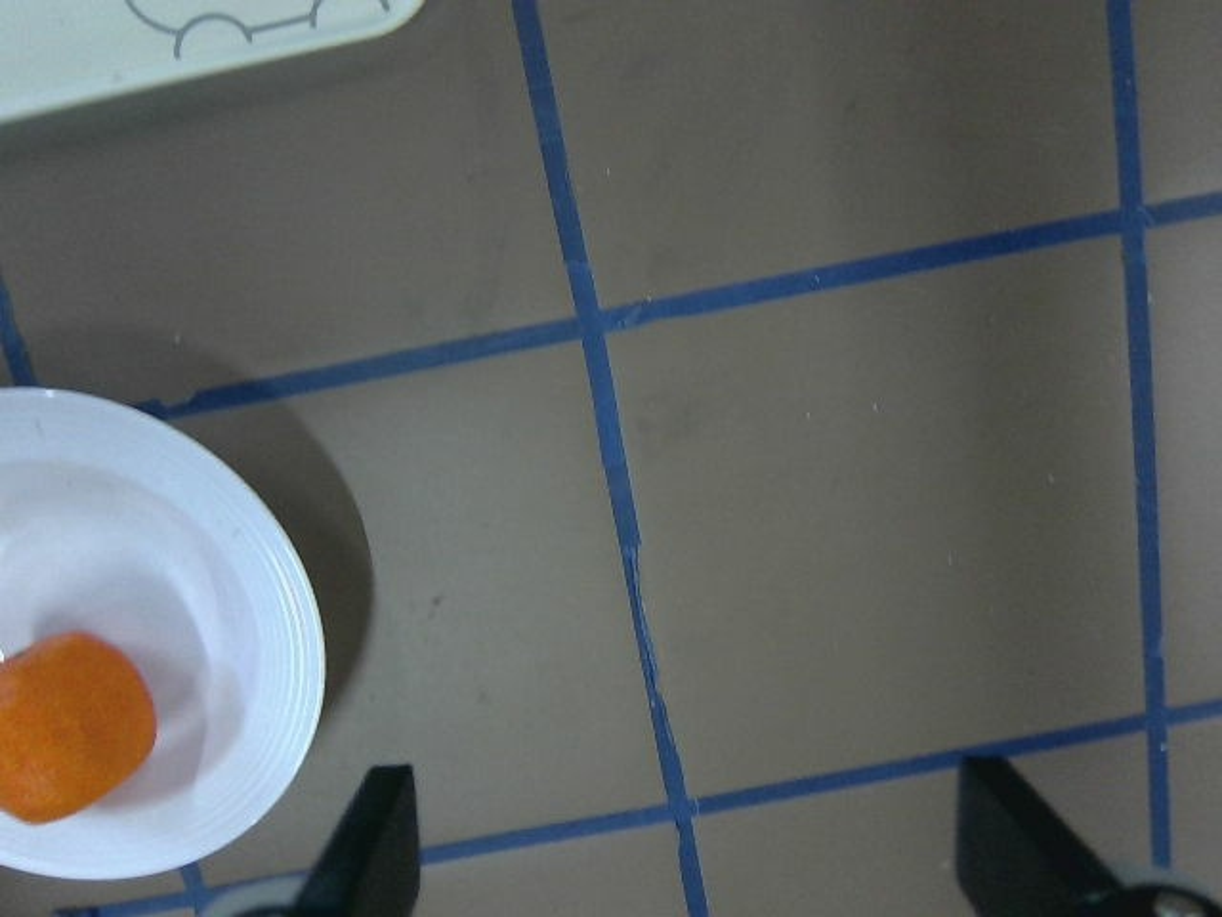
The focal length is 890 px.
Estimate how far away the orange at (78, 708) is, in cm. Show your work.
Actual size ≈ 7.5 cm
Edges: (78, 633), (78, 810)
Size in pixels = 810 - 633 = 177 px
Depth = focal length × actual size / size in pixels = 890 × 7.5 / 177 = 37.7 cm
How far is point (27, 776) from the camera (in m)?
0.357
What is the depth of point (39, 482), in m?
0.377
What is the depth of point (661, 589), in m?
0.418
